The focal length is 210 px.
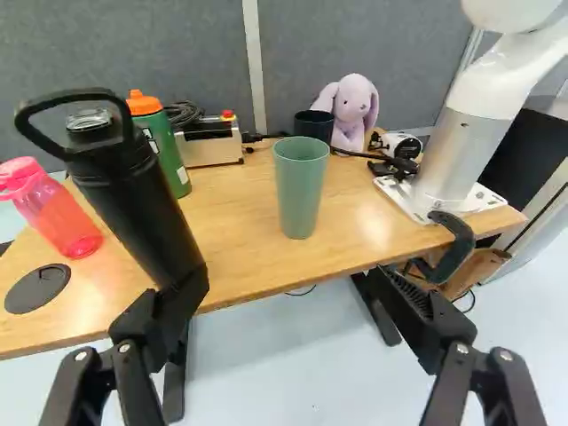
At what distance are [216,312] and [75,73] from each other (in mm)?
964

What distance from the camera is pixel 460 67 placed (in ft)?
2.767

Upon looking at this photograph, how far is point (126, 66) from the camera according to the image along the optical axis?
0.560 meters

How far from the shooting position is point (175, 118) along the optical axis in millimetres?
519

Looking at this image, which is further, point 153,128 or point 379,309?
point 379,309

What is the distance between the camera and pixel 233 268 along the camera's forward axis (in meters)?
0.354

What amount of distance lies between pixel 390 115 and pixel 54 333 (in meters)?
1.151

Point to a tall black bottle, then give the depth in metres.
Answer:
(143, 203), 0.195 metres

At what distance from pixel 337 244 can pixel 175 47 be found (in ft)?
2.204

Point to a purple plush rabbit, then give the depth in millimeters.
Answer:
(355, 106), 576 millimeters

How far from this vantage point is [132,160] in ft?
0.564

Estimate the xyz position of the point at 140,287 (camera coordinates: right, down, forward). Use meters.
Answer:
(-0.232, 0.101, 0.325)

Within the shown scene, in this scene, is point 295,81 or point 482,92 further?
point 295,81

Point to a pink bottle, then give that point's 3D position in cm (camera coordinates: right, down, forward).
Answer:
[58, 213], at (-34.4, -1.3, 30.6)

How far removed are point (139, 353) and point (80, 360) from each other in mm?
26

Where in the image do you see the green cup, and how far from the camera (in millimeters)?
(299,191), 322 millimeters

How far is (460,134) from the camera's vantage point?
1.275 ft

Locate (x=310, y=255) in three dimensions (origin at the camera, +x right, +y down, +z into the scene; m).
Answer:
(0.034, 0.059, 0.377)

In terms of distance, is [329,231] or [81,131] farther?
[329,231]

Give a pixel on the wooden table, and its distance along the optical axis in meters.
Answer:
[234,256], 0.372 meters

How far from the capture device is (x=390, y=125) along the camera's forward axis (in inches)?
37.05

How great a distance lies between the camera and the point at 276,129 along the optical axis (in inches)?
30.72

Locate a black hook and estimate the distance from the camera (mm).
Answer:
(453, 248), 405 mm
